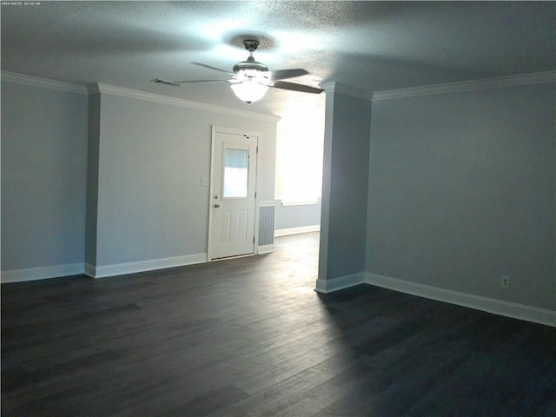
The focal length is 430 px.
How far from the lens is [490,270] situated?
454 cm

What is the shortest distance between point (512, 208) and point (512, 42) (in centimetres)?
183

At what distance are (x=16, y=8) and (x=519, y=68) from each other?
409 centimetres

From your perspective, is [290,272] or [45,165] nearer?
[45,165]

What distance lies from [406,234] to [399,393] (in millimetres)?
2728

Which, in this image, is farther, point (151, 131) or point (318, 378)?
point (151, 131)

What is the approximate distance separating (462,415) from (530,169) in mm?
2744

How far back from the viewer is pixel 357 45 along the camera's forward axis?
340cm

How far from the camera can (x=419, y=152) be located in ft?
16.6

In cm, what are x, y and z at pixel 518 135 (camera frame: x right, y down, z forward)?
(242, -74, 430)

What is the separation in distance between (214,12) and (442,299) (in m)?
3.88

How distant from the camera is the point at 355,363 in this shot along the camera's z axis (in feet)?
10.4

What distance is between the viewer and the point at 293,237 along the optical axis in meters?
9.50

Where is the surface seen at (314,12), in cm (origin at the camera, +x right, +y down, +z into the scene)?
(24, -126, 274)

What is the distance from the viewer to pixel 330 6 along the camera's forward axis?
264 cm

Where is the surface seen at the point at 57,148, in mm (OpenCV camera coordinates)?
(-2698, -740, 5227)

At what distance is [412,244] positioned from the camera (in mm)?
5145

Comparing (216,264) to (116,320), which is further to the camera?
(216,264)

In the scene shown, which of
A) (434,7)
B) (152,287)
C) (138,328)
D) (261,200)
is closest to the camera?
(434,7)

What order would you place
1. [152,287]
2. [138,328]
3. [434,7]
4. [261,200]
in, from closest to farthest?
[434,7] → [138,328] → [152,287] → [261,200]

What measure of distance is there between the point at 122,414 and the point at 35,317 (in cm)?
200

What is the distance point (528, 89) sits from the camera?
4211 mm

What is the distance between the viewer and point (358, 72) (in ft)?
14.1
